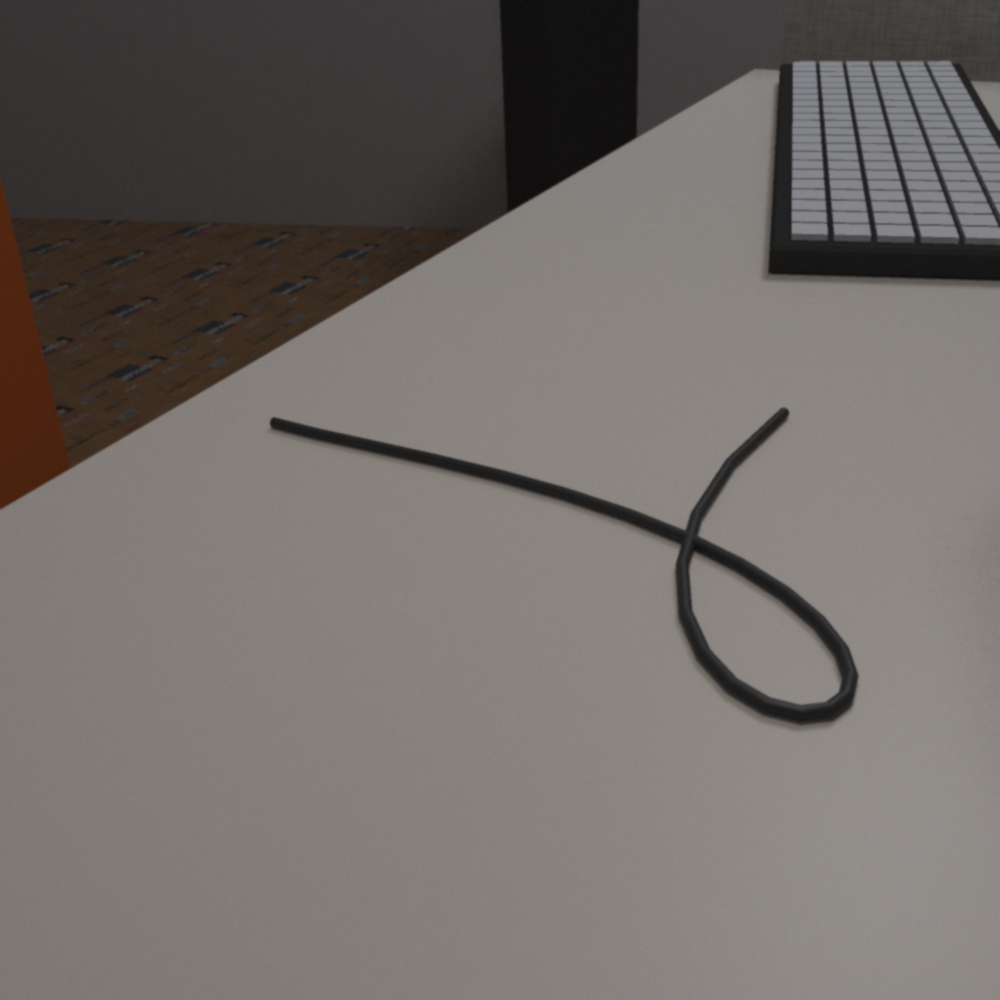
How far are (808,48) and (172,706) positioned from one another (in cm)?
94.1

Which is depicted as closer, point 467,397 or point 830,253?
point 467,397

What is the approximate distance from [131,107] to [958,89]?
3474mm

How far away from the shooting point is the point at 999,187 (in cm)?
61.9

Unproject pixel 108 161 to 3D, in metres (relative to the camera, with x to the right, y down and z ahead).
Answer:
(-1.244, -1.075, 3.938)

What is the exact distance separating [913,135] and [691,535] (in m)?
0.452

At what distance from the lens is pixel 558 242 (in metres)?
0.625

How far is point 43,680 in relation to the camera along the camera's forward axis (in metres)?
0.325

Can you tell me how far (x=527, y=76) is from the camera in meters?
2.305

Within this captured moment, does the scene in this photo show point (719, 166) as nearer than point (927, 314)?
No

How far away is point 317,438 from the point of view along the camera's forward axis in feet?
1.444

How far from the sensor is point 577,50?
236.9cm

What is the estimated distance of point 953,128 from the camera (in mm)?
739

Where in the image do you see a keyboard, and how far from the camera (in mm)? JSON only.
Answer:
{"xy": [884, 173], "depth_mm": 649}

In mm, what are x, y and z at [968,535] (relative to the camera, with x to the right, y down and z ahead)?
(139, 11, 368)

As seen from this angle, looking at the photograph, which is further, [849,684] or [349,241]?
[349,241]

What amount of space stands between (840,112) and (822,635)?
543 millimetres

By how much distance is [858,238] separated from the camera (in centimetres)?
56.4
